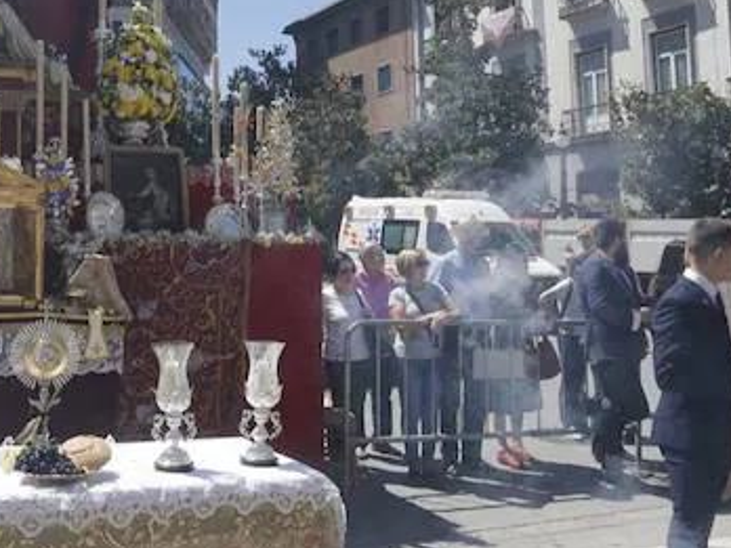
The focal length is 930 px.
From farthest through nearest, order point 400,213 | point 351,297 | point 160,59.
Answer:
point 400,213 > point 351,297 > point 160,59

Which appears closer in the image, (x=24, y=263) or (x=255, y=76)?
(x=24, y=263)

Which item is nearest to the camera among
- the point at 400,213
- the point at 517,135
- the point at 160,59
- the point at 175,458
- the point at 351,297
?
the point at 175,458

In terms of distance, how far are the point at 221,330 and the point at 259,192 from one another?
1.10 meters

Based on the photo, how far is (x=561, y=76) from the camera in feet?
98.4

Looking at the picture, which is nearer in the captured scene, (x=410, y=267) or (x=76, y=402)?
(x=76, y=402)

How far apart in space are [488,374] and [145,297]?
330 centimetres

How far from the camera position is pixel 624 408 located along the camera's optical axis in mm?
7967

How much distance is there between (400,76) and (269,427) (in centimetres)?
3141

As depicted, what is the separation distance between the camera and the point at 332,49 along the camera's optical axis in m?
41.2

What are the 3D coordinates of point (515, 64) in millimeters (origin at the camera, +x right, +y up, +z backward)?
(4639, 6785, -30869)

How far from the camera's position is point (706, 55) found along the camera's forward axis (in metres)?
26.2

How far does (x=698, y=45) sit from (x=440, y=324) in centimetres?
2119

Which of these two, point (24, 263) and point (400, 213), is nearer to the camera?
point (24, 263)

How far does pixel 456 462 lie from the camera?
27.0 ft

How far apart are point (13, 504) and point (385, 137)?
28499 millimetres

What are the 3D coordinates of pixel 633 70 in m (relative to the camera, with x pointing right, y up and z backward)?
(7.36, 5.86, -28.00)

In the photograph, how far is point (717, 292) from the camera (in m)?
4.79

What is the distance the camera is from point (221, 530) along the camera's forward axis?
3.37m

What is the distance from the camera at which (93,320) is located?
15.4 ft

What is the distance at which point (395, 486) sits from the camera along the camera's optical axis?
25.3 feet

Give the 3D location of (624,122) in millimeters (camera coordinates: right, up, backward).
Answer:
(6406, 3944, -25316)

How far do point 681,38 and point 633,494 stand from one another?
2165 centimetres
